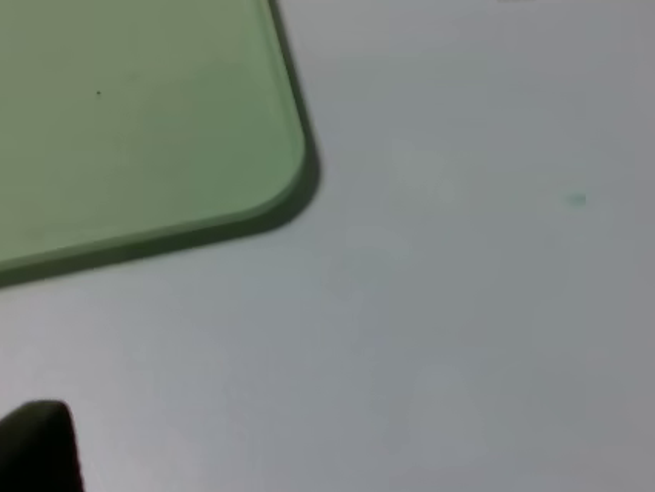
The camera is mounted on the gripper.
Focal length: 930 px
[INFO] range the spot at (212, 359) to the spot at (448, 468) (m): 0.10
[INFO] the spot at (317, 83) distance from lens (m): 0.43
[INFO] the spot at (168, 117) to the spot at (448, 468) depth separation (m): 0.07
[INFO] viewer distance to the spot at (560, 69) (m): 0.43
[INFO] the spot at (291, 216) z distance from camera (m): 0.40
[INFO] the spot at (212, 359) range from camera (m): 0.37
